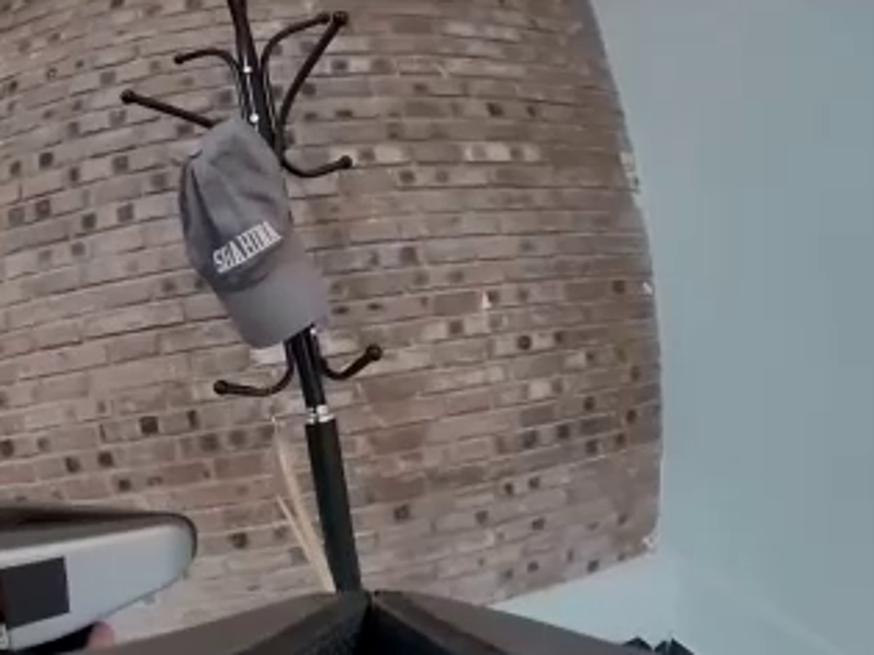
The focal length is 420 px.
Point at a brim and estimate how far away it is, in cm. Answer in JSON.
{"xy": [287, 301], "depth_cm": 48.1}
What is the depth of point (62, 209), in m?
0.781
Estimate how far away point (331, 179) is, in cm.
88.4
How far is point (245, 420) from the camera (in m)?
0.900
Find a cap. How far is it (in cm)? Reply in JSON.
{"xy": [245, 245], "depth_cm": 44.7}
